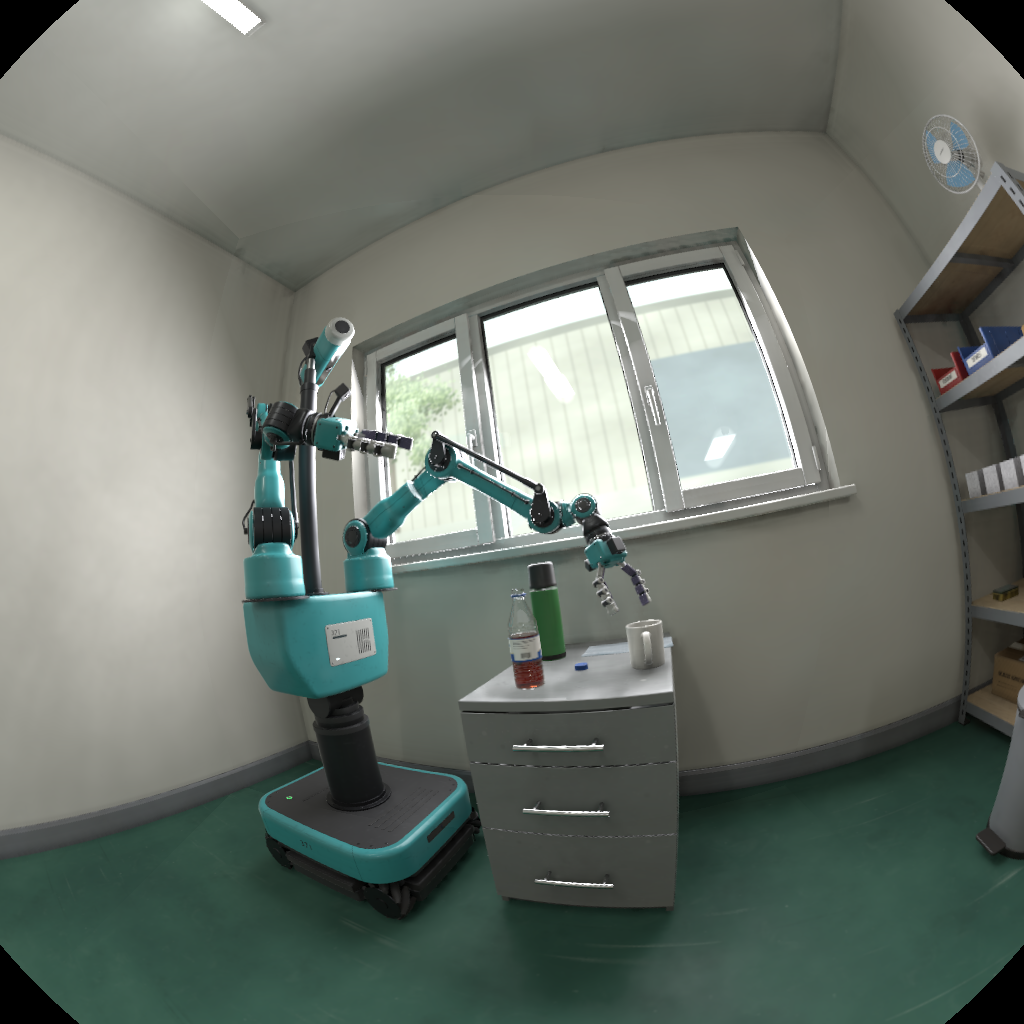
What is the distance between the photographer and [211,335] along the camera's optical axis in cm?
147.4

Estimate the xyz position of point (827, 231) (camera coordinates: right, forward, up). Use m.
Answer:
(1.271, 0.988, 1.130)

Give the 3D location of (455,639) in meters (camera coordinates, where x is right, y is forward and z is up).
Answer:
(-0.203, 1.394, -0.458)

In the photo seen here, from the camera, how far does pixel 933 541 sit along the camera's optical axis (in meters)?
0.812

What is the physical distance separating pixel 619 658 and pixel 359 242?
7.657 feet

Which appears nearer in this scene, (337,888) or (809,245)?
(337,888)

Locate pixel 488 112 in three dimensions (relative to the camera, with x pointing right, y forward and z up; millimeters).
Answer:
(-100, 1121, 1706)

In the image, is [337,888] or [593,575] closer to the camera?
[337,888]

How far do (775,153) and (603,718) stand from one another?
7.708ft

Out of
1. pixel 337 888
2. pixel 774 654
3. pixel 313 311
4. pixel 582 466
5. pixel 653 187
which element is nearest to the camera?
pixel 337 888

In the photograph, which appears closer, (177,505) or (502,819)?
(502,819)

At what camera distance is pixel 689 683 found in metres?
1.094

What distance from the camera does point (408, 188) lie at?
1.497 meters

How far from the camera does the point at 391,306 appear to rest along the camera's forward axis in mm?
1685

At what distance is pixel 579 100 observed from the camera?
3.512ft

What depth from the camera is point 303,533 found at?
3.328 feet

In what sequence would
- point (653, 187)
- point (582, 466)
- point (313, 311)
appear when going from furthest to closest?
point (582, 466) > point (313, 311) > point (653, 187)

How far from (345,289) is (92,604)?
1.920m

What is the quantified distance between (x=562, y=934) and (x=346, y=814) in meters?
0.624

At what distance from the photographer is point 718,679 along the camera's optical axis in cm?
106.2

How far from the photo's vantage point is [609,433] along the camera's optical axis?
303.0cm

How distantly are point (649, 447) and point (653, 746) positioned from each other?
0.962 metres

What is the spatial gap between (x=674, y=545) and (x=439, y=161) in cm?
193.8
